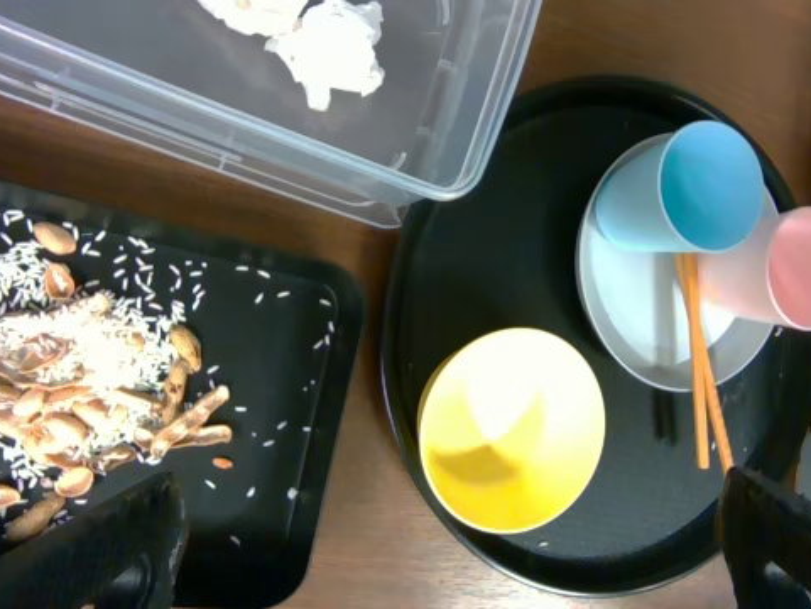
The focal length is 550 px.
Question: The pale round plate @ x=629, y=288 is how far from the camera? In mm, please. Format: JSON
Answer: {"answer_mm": 399}

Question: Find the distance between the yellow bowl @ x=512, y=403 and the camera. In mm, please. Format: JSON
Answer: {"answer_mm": 368}

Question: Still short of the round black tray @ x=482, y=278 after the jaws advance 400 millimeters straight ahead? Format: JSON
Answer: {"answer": false}

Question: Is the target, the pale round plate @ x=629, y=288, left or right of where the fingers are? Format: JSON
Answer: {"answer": "right"}

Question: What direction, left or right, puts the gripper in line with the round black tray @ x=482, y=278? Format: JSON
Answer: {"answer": "right"}

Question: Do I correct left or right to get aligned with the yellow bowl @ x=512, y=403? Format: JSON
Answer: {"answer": "right"}

